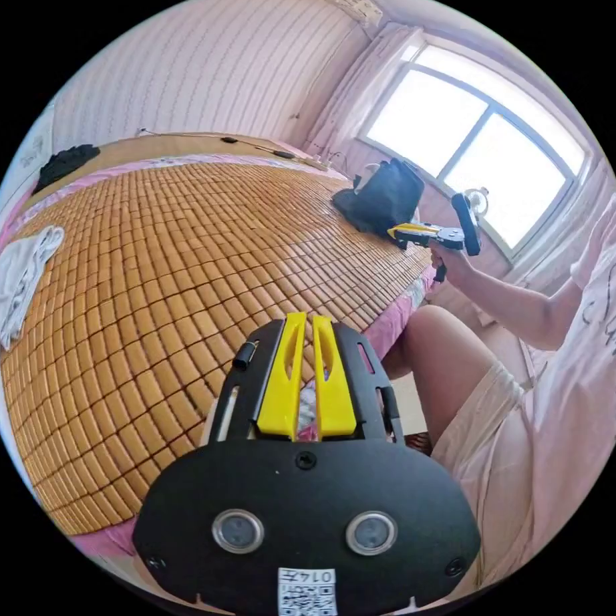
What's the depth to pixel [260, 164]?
31.6 inches.
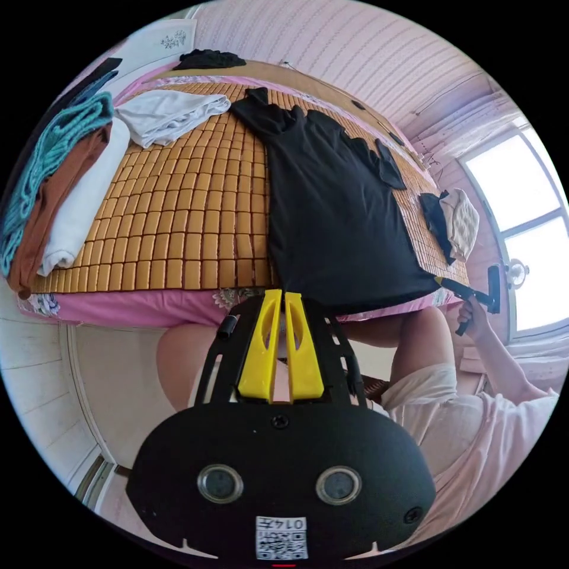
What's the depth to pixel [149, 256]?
7.7 inches.
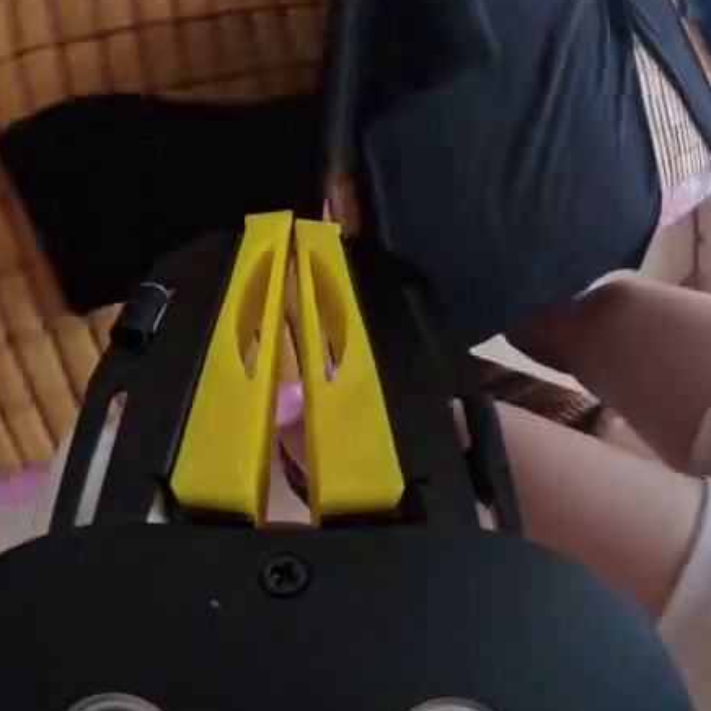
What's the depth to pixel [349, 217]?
12.7 inches.
